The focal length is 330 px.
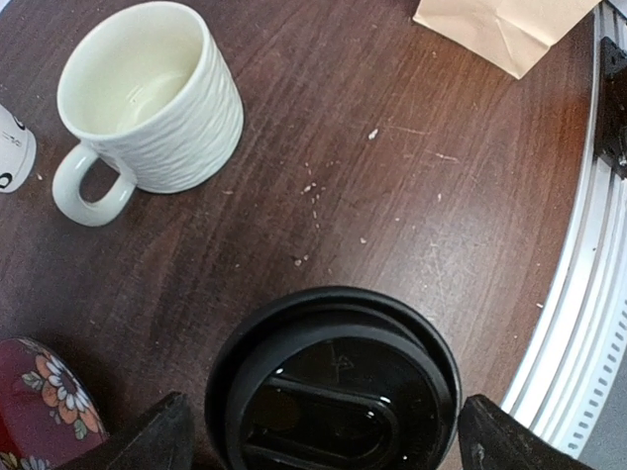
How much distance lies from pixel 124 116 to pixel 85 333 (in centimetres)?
15.9

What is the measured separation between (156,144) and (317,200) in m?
0.108

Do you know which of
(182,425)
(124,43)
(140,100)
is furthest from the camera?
(140,100)

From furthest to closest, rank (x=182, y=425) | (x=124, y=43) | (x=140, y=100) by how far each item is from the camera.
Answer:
(x=140, y=100) > (x=124, y=43) > (x=182, y=425)

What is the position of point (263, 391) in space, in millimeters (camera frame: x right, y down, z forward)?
(-15, 46, 90)

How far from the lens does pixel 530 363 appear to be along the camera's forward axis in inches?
8.18

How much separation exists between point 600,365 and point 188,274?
354mm

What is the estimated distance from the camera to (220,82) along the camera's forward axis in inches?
6.45

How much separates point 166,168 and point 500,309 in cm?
24.2

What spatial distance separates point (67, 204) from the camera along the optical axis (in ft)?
0.484

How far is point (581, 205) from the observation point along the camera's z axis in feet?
0.748

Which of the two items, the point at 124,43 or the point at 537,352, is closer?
the point at 124,43

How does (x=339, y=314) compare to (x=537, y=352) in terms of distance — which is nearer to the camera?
(x=339, y=314)

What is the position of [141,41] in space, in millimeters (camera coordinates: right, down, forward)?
(-107, -120, 164)

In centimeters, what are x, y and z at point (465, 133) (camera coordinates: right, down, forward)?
(11.6, -7.9, 23.1)

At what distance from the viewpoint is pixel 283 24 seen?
23.8 centimetres

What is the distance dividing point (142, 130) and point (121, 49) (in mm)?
81

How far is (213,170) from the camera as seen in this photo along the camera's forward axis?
0.210m

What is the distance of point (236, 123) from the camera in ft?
0.666

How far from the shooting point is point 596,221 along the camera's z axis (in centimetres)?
22.6

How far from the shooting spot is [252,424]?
0.286 ft

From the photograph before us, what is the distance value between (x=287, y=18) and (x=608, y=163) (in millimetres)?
331
